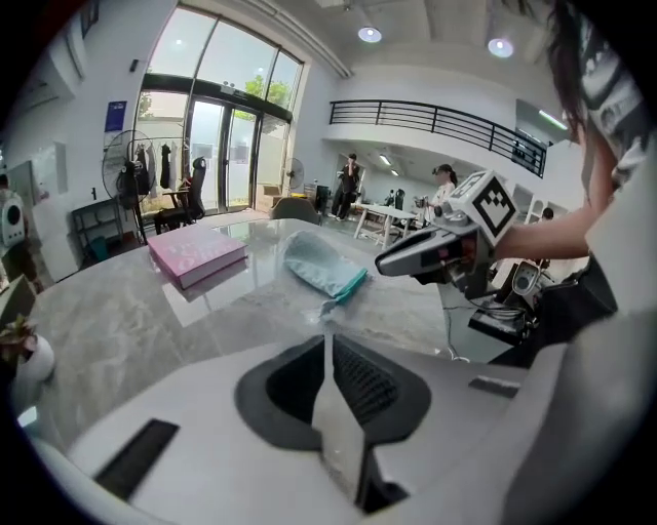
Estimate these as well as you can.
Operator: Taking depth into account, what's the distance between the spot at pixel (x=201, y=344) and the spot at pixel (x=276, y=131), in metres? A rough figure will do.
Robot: 4.65 m
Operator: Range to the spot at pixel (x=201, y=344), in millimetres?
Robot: 143 mm
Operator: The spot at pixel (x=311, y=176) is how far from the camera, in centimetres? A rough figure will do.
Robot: 434 cm
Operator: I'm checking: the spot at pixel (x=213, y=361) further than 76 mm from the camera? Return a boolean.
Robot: true
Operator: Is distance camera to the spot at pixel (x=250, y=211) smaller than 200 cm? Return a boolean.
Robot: false
